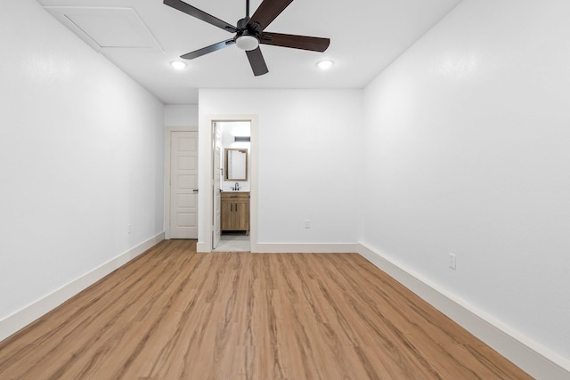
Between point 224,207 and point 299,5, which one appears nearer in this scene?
point 299,5

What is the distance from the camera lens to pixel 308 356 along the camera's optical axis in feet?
4.98

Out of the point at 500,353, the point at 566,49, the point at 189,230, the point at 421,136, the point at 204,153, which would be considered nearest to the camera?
the point at 566,49

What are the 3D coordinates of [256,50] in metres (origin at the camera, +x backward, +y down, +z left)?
(-2.06, -1.18, 0.24)

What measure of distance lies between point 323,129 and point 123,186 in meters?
2.95

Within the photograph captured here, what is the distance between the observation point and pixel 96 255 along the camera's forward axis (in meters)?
2.70

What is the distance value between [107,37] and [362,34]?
2520 millimetres

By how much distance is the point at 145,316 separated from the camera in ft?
6.45

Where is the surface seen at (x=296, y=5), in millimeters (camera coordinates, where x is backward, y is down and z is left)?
(-2006, -1510, -91)

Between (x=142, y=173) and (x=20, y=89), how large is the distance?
6.67ft

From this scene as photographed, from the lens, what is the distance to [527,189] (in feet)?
4.75

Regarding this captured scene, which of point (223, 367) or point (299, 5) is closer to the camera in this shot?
point (223, 367)

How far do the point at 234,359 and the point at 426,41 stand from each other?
3.09 m

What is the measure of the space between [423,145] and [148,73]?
3.48 m

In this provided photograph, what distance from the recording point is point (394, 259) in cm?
290

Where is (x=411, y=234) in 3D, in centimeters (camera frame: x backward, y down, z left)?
(-258, 47, -133)

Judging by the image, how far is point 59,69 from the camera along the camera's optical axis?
85.7 inches

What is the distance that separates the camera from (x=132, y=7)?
204 centimetres

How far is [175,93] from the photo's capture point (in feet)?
13.2

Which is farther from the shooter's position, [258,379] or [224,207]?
[224,207]

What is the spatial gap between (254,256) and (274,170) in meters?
1.33

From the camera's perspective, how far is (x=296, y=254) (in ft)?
12.2

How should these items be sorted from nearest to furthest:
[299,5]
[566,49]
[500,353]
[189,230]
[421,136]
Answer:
[566,49], [500,353], [299,5], [421,136], [189,230]
